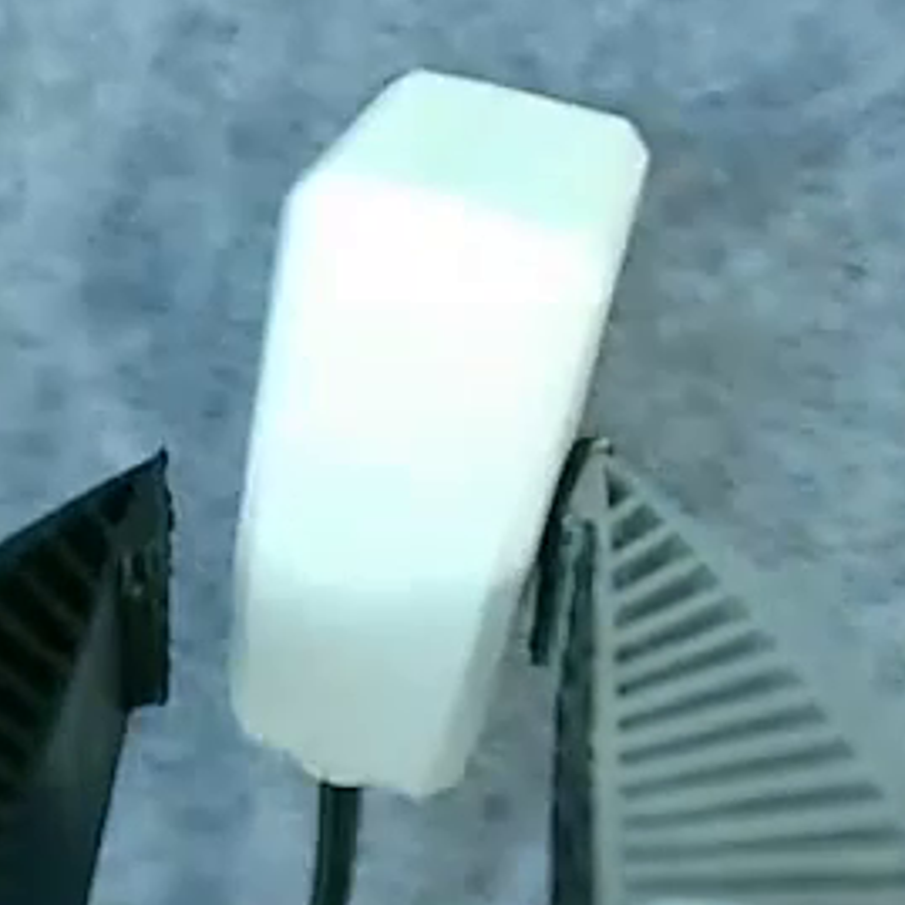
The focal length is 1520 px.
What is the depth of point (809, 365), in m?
0.132
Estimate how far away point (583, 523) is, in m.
0.114
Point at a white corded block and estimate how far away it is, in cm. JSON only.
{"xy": [455, 237], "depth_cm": 10.2}
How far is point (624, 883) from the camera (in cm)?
8.3
